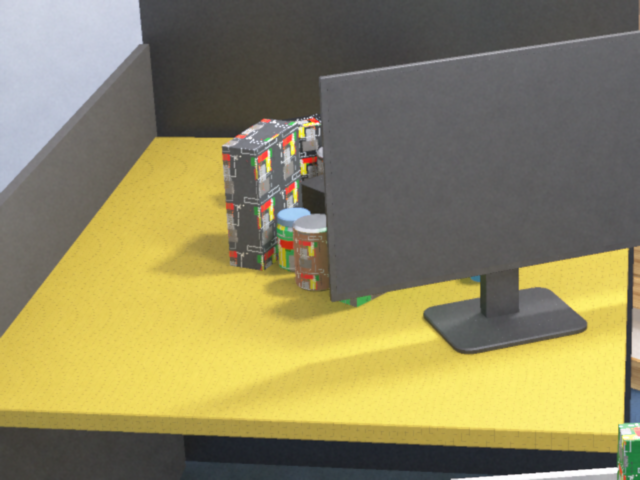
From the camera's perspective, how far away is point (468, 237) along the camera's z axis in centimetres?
265.3

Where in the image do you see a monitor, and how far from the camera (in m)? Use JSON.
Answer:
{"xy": [483, 179], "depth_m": 2.626}

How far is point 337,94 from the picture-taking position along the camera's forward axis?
250.2 cm

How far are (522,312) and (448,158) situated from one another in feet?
0.991

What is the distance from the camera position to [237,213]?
2.944 metres

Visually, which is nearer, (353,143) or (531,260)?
(353,143)

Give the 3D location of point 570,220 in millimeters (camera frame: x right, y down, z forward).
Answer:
(384, -30, 2700)

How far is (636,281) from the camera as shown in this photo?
434.9 cm

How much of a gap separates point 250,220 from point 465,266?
436 millimetres

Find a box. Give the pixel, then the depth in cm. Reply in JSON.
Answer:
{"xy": [260, 189], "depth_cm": 291.3}

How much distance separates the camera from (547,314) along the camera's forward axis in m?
2.729

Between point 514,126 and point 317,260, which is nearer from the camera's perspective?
point 514,126

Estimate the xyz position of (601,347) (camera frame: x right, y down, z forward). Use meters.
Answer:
(0.422, 0.161, 2.636)

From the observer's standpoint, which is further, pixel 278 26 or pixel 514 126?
pixel 278 26

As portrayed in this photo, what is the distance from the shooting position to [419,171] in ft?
8.487

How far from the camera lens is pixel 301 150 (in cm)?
320.3

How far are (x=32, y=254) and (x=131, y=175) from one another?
555 mm

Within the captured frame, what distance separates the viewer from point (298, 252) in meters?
2.859

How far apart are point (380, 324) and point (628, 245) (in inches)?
16.02
